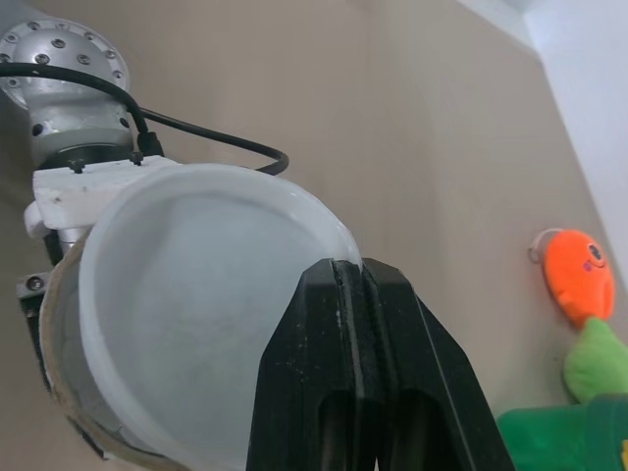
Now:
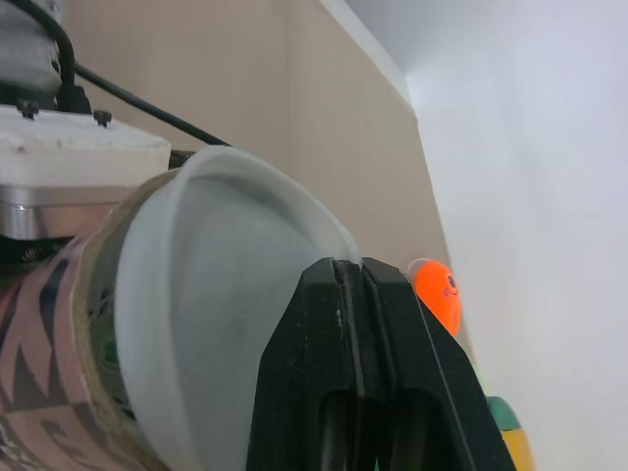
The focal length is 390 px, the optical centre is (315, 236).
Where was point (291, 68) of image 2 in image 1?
[373, 49]
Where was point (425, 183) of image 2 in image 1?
[558, 138]
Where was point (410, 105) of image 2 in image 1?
[533, 48]
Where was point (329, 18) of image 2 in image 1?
out of view
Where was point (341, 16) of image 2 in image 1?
out of view
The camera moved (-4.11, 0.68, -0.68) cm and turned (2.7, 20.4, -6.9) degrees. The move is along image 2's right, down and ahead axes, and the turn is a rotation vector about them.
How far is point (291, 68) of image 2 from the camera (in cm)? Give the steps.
Same point in image 1: (373, 49)
Lens distortion: small
Corrected for the turn = (373, 49) rotated by (-2.7, -20.4, 6.9) degrees = (254, 71)
Shift in x = 254 - 291 = -37 px
Pixels from centre = 254 - 315 = -61 px
Depth = (focal length * move right - pixels from centre * move ahead) / shift = (390 * (-4.11) - (-61) * (-0.68)) / (-37) = (-1602.9 - 41.48) / (-37) = -1644.38 / (-37) = 44.4 cm
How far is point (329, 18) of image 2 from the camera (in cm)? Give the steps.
Same point in image 1: out of view, so can't triangulate
Estimated depth ~ 61.2 cm
